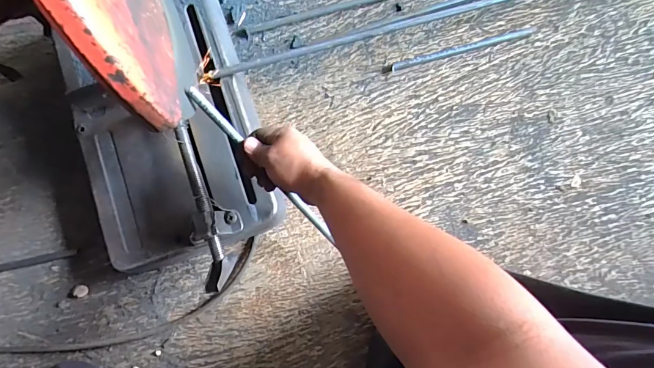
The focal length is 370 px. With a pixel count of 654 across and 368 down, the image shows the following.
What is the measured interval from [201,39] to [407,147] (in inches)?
14.53

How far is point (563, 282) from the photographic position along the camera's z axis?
0.579m

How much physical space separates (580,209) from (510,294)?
0.476m

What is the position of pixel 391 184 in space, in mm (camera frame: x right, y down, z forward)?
(105, 1, 607)

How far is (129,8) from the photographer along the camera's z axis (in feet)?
0.834

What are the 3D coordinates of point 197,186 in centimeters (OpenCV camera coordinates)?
(-17.7, 0.4, 50.6)

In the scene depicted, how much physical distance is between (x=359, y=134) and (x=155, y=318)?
436 mm

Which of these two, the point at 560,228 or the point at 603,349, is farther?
the point at 560,228

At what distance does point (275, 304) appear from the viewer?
22.99 inches

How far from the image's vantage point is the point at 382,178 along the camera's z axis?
1.998 feet

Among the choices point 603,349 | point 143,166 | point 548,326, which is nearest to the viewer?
point 548,326

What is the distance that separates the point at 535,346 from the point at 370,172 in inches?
16.82

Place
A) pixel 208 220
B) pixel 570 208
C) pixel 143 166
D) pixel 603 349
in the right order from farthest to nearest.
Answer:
pixel 570 208
pixel 143 166
pixel 208 220
pixel 603 349

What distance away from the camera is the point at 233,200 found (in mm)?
537

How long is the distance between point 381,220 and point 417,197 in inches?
12.47

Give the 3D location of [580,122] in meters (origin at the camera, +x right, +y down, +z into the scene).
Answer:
(0.421, -0.102, 0.616)

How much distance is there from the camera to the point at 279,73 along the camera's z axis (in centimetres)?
63.3

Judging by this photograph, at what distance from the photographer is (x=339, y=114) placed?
2.051 feet

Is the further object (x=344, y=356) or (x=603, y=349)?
(x=344, y=356)

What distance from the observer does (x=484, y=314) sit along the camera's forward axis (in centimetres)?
22.1

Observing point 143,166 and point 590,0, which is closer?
point 143,166

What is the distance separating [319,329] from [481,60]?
51.7cm

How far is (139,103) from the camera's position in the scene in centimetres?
25.6
